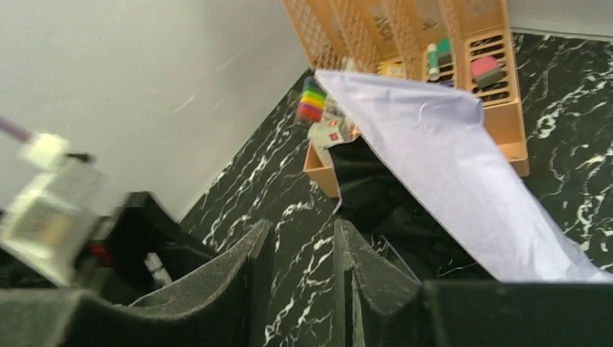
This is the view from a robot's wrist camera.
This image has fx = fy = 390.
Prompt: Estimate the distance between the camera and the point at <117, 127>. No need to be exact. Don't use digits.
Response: thirty-one inches

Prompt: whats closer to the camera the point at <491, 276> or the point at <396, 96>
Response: the point at <396, 96>

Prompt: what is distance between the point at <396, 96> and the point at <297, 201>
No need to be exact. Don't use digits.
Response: eighteen inches

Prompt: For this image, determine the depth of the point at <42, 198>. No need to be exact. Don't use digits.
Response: nine inches

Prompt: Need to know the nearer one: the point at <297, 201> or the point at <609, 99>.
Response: the point at <609, 99>

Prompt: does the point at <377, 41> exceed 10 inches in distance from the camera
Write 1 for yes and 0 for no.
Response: 1

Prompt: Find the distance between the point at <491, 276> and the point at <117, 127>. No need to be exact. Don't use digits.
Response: twenty-eight inches

